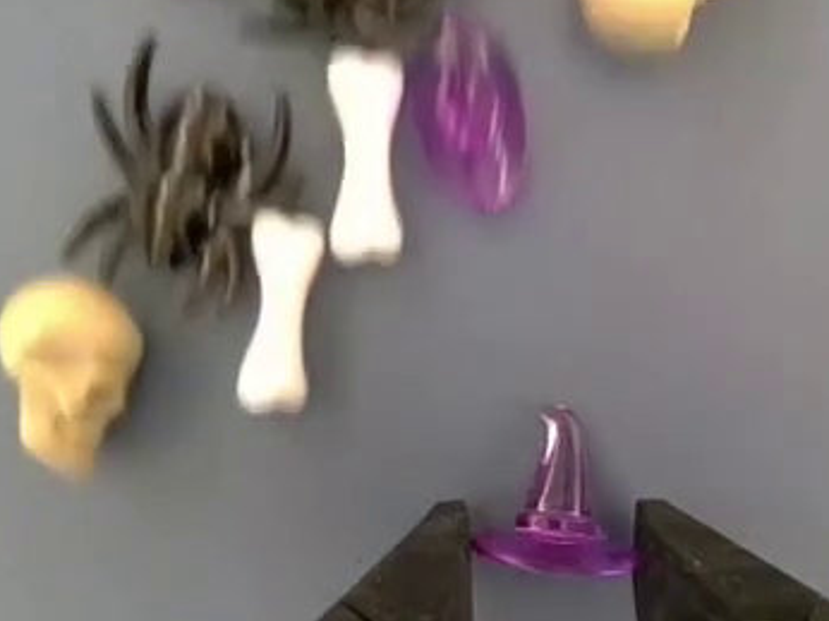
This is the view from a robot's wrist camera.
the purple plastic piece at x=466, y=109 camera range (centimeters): 10
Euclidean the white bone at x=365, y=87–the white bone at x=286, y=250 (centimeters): 2
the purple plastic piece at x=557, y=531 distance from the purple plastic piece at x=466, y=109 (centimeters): 6
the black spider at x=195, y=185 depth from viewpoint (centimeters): 10
